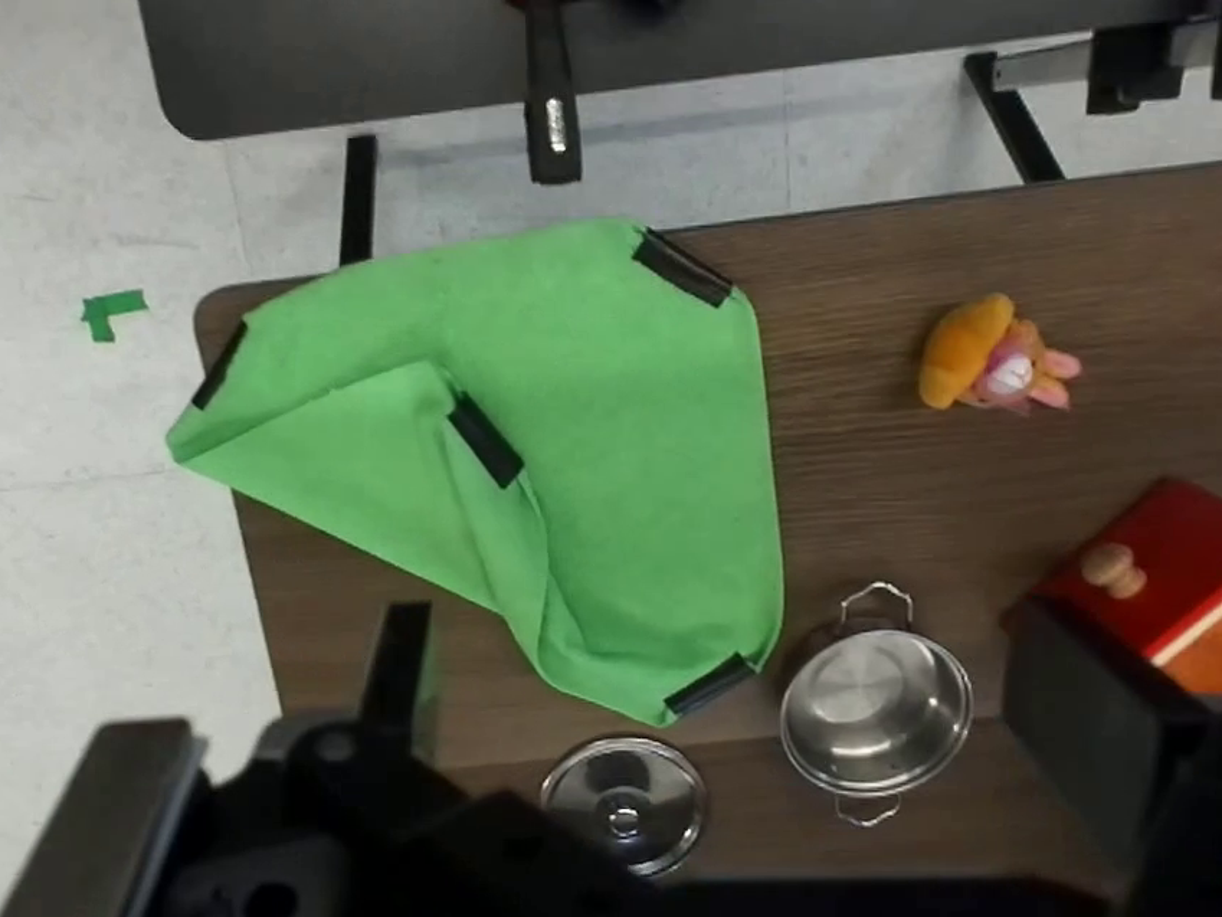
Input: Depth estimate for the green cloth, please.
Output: 514 millimetres
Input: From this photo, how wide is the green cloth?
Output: 270 millimetres
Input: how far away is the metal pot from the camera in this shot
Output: 574 millimetres
